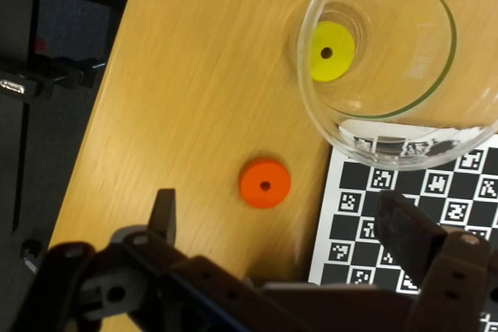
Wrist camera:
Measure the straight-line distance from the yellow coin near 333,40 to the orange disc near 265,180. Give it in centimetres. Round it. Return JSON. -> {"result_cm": 10}
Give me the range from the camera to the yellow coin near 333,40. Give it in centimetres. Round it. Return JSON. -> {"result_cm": 23}
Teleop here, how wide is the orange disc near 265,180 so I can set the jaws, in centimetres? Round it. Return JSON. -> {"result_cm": 4}
